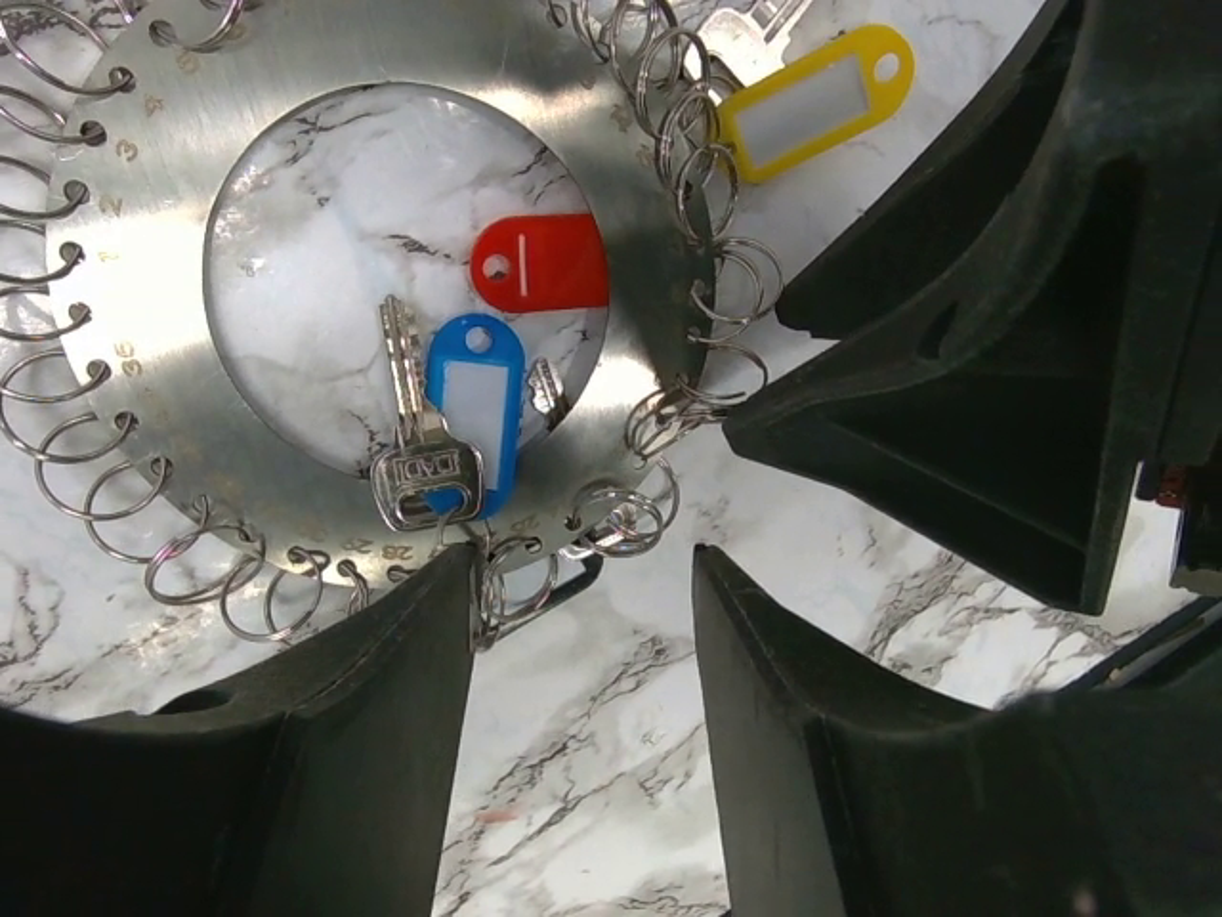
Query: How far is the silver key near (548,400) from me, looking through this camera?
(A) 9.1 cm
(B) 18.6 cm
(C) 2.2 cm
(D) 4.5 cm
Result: B
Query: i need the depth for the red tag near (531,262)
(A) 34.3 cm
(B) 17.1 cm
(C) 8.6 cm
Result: B
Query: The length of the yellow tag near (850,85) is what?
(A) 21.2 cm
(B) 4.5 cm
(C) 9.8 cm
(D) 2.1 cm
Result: B
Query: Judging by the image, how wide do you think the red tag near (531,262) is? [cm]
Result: 2.1 cm.
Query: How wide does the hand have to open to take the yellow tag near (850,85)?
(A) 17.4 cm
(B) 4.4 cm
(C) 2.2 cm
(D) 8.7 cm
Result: C
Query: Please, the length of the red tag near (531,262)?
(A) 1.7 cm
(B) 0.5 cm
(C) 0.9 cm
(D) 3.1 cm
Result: D
